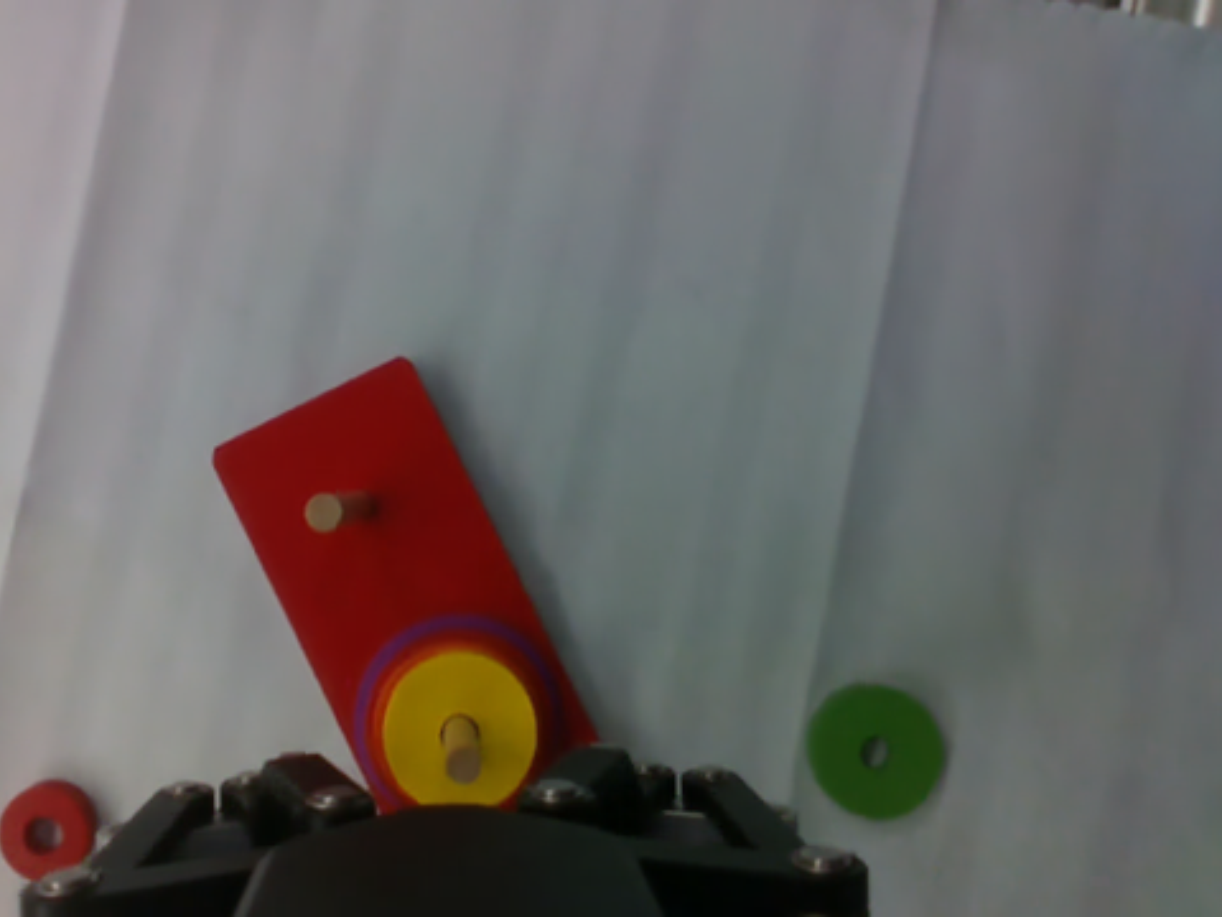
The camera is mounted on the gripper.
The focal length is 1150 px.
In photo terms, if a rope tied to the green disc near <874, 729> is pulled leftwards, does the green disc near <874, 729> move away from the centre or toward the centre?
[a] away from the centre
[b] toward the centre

b

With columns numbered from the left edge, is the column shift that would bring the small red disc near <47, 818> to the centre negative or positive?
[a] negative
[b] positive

b

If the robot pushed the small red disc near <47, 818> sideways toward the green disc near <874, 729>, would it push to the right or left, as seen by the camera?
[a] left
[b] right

b

